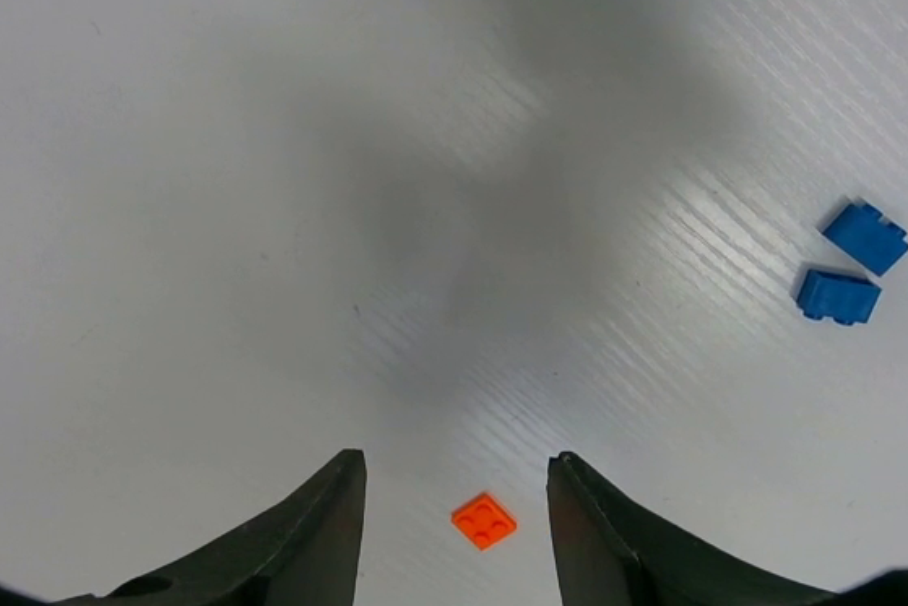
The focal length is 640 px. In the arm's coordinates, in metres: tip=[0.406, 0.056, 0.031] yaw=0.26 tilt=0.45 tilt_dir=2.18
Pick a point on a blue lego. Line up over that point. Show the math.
Blue lego: at (874, 241)
Going straight down, the gripper lands at: (481, 376)
Gap right in the picture ≈ 0.097 m
Gap up in the picture ≈ 0.046 m
Picture right, in the arm's axes = (cos(yaw), sin(yaw)) = (cos(0.26), sin(0.26)) = (0.966, 0.257)
Picture up, in the arm's axes = (-sin(yaw), cos(yaw)) = (-0.257, 0.966)
Move = gap right · picture right + gap up · picture up = 0.097 · (0.966, 0.257) + 0.046 · (-0.257, 0.966) = (0.082, 0.069) m
Target = tip + move = (0.406, 0.056) + (0.082, 0.069) = (0.488, 0.125) m
Length of the move = √(0.082² + 0.069²) = 0.107 m
Lined up before the move (within 0.02 m)? 0.107 ≥ 0.02, so no
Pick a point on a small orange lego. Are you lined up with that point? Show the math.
Small orange lego: at (484, 523)
Going straight down, the gripper lands at: (481, 376)
Gap right in the picture ≈ 0.002 m
Gap up in the picture ≈ -0.055 m
Picture right, in the arm's axes = (cos(yaw), sin(yaw)) = (cos(0.26), sin(0.26)) = (0.966, 0.257)
Picture up, in the arm's axes = (-sin(yaw), cos(yaw)) = (-0.257, 0.966)
Move = gap right · picture right + gap up · picture up = 0.002 · (0.966, 0.257) + (-0.055) · (-0.257, 0.966) = (0.016, -0.053) m
Target = tip + move = (0.406, 0.056) + (0.016, -0.053) = (0.422, 0.003) m
Length of the move = √(0.016² + (-0.053)²) = 0.055 m
Lined up (within 0.02 m)? 0.055 ≥ 0.02, so no
